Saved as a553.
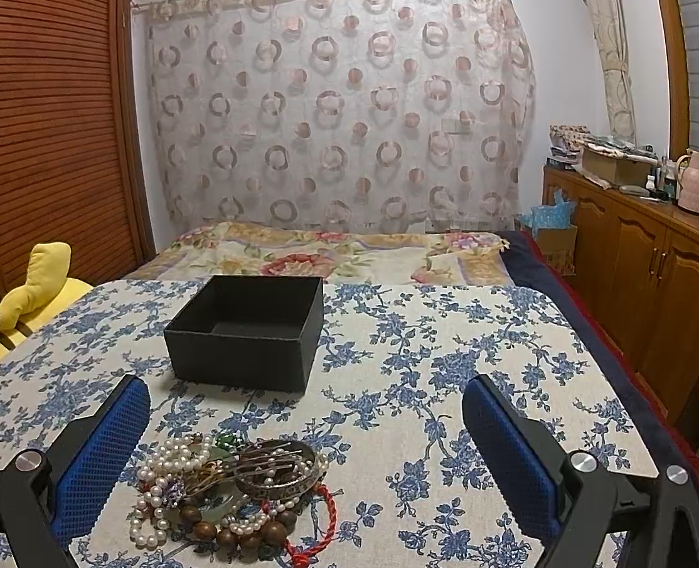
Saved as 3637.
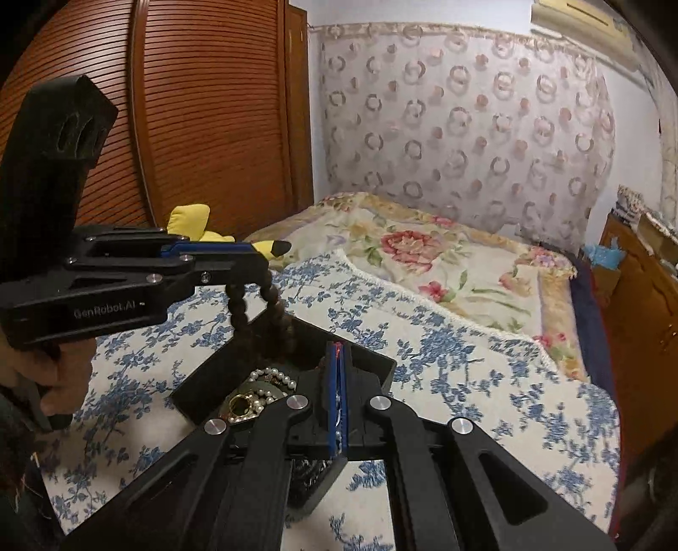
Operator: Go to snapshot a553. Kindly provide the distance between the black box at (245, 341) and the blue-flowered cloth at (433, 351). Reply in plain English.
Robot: Looks like 19 cm.
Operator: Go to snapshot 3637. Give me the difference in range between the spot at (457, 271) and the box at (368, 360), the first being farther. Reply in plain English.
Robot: Just about 68 cm.
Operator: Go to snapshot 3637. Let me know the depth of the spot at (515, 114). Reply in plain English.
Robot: About 115 cm from the camera.
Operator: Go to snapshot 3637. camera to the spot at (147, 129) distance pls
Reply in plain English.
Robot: It's about 54 cm away.
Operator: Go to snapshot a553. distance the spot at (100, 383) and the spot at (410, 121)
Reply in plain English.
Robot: About 208 cm.
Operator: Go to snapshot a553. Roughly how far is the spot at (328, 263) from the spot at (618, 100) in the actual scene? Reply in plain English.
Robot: That's roughly 182 cm.
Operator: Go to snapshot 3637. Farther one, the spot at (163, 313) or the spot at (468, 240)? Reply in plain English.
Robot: My answer is the spot at (468, 240).
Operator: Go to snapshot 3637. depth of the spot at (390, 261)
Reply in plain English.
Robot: I'd say 92 cm.
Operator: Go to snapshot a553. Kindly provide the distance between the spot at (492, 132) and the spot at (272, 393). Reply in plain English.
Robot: roughly 212 cm
